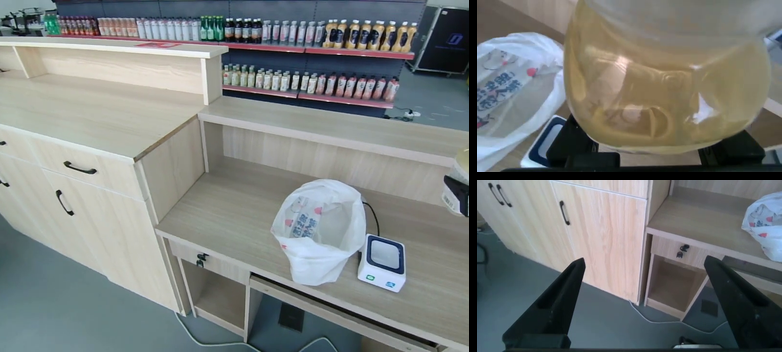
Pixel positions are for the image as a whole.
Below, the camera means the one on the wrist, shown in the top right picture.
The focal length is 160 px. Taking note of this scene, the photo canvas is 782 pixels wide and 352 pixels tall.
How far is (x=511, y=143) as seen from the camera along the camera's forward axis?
0.28 m

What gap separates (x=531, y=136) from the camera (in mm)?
313
